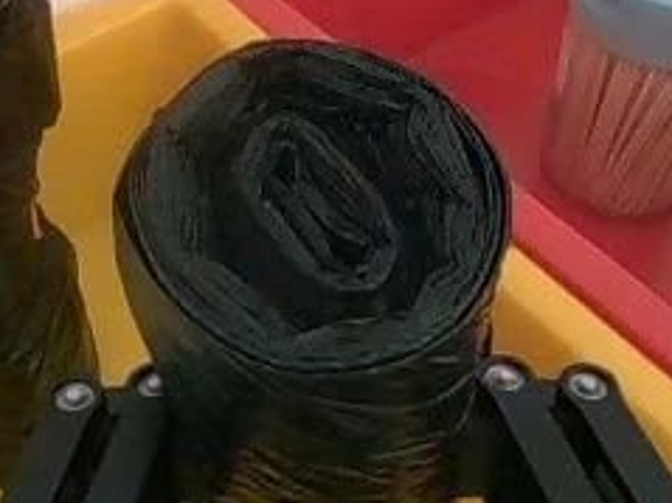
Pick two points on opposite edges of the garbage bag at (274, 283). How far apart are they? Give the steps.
Actual span: about 4.3 cm
Endpoints: (125, 283), (496, 283)
Span in the image = 496 - 125 = 371 px
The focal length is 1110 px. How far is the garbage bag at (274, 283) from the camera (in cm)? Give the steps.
Depth = focal length * actual span / span in the image = 1110 * 4.3 / 371 = 12.9 cm
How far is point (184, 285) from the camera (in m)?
0.12
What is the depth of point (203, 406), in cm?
13.2
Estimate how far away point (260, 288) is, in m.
0.12
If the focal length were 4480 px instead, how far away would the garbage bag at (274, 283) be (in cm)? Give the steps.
Depth = focal length * actual span / span in the image = 4480 * 4.3 / 371 = 51.9 cm
